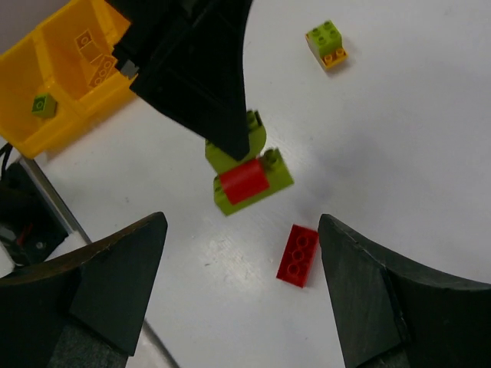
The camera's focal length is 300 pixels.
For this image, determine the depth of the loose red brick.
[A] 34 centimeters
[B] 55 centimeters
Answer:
A
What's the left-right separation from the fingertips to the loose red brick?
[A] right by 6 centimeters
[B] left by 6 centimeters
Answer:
A
